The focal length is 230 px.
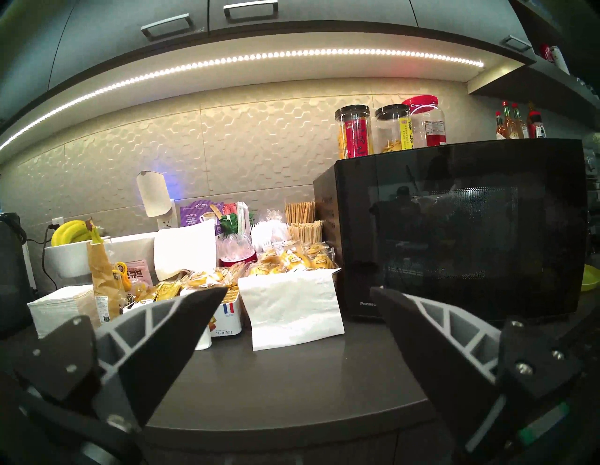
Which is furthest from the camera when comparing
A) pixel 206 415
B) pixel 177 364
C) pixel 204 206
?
pixel 204 206

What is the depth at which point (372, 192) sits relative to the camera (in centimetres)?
38.3

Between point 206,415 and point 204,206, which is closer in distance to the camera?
point 206,415

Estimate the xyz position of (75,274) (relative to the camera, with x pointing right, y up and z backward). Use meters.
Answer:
(-0.658, -0.128, -0.554)

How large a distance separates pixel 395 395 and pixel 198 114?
2.943 feet

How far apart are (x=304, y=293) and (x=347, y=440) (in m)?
0.221

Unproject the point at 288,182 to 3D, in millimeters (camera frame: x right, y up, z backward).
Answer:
(-36, 166, -782)

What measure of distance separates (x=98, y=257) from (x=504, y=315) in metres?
0.743

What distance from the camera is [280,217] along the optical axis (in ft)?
2.291

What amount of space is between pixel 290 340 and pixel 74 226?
776 millimetres

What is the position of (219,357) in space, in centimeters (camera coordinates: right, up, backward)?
(-13.3, -21.3, -36.4)

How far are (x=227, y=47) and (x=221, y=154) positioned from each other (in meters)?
0.342

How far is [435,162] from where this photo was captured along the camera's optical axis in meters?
0.330

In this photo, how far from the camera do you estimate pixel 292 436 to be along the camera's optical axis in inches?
8.91

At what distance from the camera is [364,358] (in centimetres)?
32.7

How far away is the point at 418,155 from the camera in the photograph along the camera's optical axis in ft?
1.110

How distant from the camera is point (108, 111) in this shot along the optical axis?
2.265 ft

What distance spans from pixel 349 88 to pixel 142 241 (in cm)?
81.1

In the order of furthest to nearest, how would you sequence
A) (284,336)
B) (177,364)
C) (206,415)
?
(284,336) > (206,415) > (177,364)

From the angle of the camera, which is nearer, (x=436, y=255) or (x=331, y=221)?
(x=436, y=255)

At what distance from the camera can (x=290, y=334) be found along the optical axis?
0.387m

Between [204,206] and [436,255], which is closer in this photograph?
[436,255]

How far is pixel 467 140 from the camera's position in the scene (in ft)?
2.645
